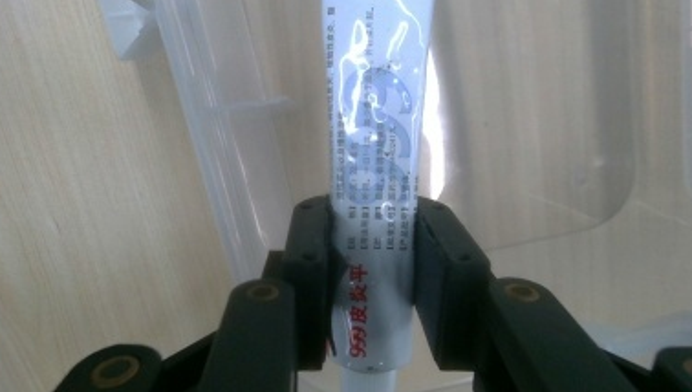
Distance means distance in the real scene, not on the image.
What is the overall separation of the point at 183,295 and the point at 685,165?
27.8cm

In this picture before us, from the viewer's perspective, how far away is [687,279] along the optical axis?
23.4 cm

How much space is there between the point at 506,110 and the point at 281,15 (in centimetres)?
12.0

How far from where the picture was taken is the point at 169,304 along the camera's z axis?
0.704 feet

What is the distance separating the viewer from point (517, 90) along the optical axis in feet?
0.66

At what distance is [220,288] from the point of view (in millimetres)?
215

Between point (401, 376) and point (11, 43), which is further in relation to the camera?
point (401, 376)

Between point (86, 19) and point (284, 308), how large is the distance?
18.9 cm

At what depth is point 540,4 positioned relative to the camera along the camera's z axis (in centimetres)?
19.3

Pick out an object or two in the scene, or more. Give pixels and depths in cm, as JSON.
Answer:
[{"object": "white ointment tube", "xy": [374, 209], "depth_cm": 8.4}]

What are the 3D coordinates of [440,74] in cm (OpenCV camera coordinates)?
(4.6, -6.0, 19.7)

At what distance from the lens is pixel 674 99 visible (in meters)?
0.21

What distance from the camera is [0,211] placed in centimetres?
19.6

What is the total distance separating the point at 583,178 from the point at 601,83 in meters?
0.05

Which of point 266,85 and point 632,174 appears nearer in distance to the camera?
point 266,85

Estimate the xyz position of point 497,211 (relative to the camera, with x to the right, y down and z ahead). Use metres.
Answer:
(0.081, 0.008, 0.216)

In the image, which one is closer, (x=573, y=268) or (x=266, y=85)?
(x=266, y=85)

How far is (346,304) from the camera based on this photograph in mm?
87
